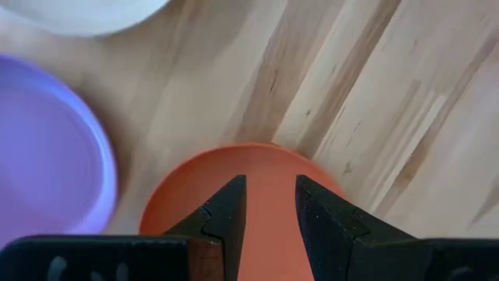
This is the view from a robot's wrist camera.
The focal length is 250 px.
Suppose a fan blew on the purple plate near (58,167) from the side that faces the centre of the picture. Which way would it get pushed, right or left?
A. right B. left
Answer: B
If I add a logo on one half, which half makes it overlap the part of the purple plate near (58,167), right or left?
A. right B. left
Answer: B
